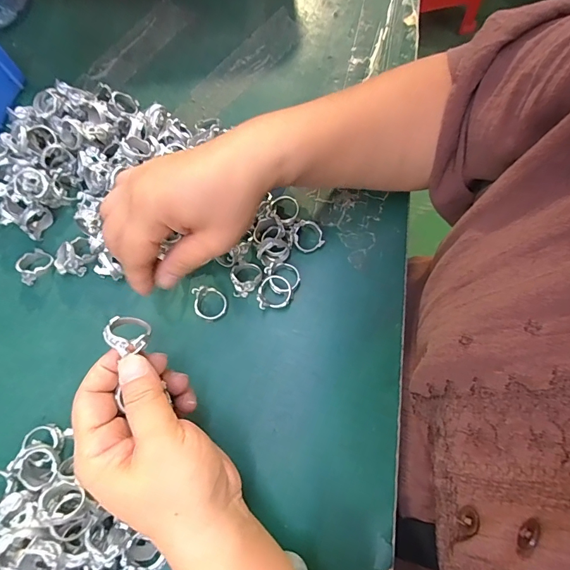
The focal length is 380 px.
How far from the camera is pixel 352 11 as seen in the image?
390 millimetres

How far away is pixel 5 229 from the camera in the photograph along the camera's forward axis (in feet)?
1.08

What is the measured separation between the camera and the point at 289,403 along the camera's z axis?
0.28 m

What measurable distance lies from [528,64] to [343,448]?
27.2 cm

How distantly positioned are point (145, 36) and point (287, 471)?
1.423 ft

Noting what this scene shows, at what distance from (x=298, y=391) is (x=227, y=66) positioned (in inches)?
12.55

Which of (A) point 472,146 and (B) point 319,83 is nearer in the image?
(A) point 472,146

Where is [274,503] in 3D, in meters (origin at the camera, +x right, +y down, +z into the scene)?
(-0.007, 0.149, 0.262)

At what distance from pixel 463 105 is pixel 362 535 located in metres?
0.30

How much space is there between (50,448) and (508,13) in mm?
420

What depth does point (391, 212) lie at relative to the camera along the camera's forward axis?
1.066 feet

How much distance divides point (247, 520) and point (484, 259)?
0.656 feet

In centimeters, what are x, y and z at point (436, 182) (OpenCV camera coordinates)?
(11.9, -8.0, 29.0)

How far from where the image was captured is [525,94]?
217 mm

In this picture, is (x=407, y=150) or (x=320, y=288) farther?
(x=320, y=288)

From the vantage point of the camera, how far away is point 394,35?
0.38 metres

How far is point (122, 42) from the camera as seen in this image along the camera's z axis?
385 mm

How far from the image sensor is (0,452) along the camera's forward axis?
282 millimetres

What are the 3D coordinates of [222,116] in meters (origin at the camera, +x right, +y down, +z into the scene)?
(-0.058, -0.159, 0.354)

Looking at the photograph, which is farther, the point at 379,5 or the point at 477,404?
the point at 379,5

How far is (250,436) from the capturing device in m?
0.27

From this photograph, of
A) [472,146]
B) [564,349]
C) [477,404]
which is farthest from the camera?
[472,146]

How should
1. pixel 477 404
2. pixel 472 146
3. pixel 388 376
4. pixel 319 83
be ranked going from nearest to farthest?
pixel 477 404 < pixel 472 146 < pixel 388 376 < pixel 319 83
